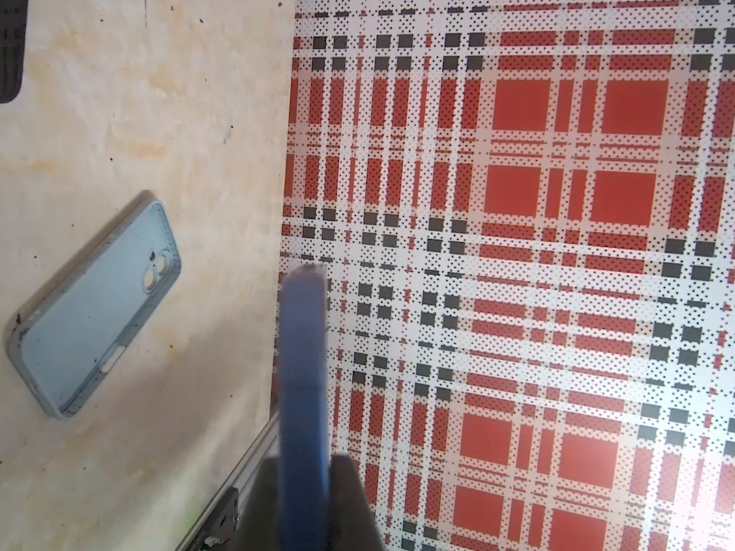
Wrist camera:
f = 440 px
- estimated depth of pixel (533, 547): 76.3 cm
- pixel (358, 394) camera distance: 76.1 cm
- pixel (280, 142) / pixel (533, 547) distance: 69.3 cm
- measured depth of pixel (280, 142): 60.2 cm
